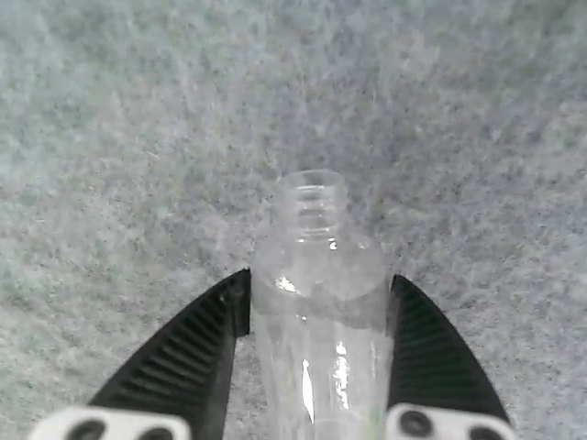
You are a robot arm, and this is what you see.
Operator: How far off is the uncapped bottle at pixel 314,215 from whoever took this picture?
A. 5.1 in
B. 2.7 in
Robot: A
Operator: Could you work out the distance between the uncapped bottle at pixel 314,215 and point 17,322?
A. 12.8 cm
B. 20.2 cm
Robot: A
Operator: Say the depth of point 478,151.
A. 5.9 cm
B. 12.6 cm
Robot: B
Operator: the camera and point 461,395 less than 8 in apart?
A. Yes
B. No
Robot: A
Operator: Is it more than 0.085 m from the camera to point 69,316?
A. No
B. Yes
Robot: B
